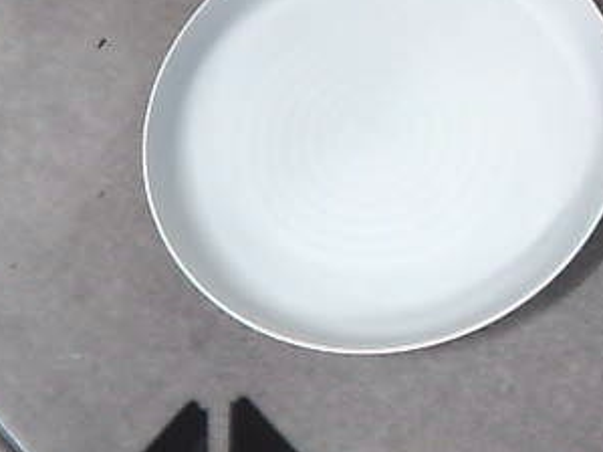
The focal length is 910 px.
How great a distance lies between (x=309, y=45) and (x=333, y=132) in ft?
0.140

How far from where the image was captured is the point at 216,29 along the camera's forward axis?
1.291 ft

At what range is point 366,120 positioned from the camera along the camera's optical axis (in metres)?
0.372

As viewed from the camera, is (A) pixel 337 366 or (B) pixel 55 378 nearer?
(A) pixel 337 366

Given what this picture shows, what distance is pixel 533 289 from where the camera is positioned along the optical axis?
32.2cm

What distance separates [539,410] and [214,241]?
5.37 inches

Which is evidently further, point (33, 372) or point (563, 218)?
point (33, 372)

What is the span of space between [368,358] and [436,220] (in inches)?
2.30

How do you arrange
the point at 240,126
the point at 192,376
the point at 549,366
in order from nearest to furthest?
the point at 549,366, the point at 192,376, the point at 240,126

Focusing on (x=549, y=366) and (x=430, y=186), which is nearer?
(x=549, y=366)

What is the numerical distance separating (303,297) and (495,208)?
7.9 cm

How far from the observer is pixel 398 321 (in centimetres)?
34.0

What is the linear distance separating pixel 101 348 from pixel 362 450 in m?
0.114

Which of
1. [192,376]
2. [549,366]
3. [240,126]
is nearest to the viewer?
[549,366]

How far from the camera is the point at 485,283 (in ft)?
1.110

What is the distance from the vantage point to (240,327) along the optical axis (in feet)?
1.176

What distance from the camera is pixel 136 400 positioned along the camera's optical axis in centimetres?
35.8

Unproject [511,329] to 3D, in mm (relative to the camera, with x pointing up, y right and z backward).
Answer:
(-37, 74, -335)

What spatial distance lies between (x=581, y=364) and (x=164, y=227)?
0.531 ft

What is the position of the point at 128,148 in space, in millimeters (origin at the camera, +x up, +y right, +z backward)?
(35, -77, -397)

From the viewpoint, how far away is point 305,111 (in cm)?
37.9

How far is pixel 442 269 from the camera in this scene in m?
0.346

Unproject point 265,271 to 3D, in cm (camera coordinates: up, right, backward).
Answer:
(-1.8, -1.4, -36.0)
